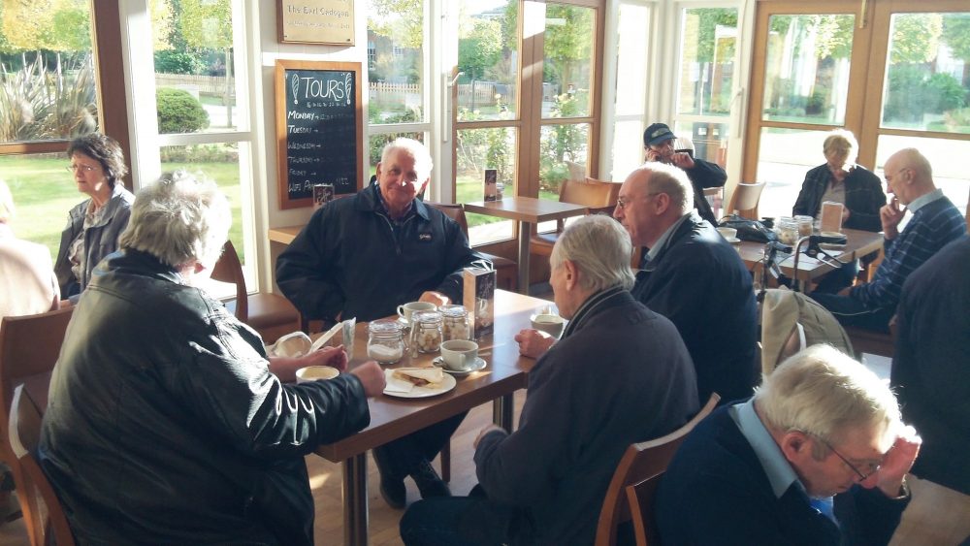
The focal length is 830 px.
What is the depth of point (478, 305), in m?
2.475
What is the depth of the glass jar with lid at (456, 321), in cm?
238.7
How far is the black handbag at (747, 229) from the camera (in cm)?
403.5
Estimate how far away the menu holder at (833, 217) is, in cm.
435.5
